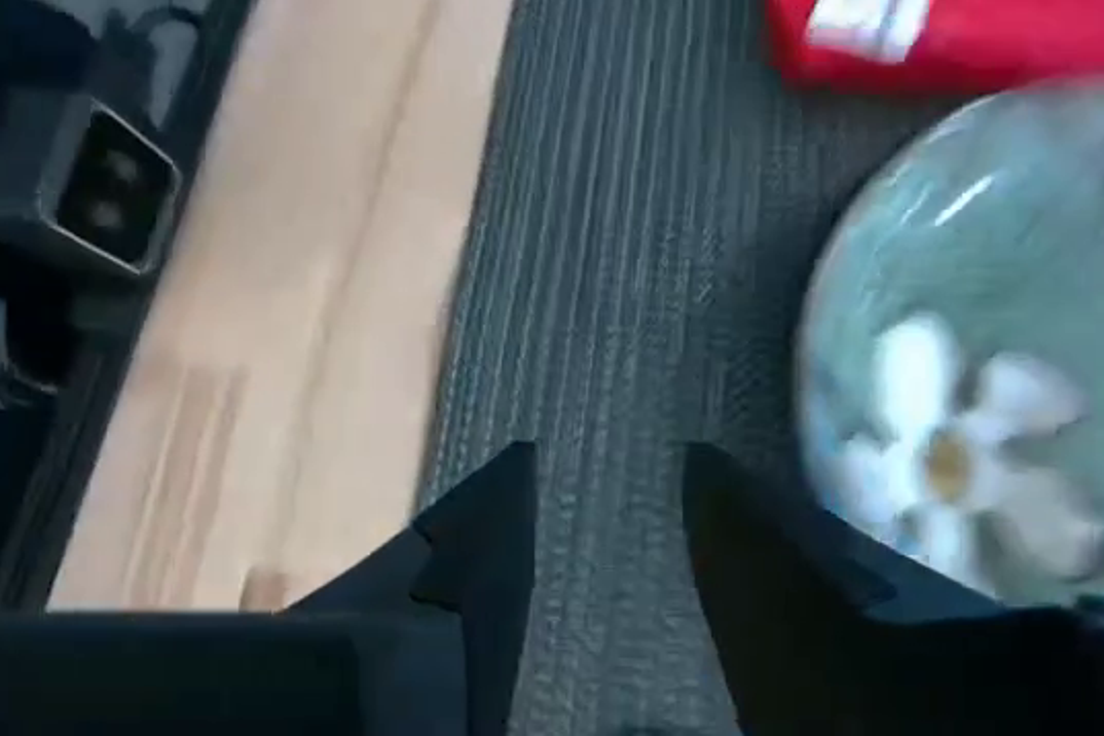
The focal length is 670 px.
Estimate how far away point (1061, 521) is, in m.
0.198
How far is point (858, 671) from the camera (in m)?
0.056
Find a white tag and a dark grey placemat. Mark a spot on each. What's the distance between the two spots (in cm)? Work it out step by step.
White tag: at (858, 33), depth ≈ 21.8 cm
Dark grey placemat: at (675, 173), depth ≈ 23.4 cm
Offset in the image plane ≈ 7.1 cm
Depth offset = 23.4 - 21.8 = 1.6 cm
Straight-line distance = √(offset in the image plane² + depth offset²) = √(7.1² + 1.6²) = 7.3 cm
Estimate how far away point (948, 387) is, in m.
0.203
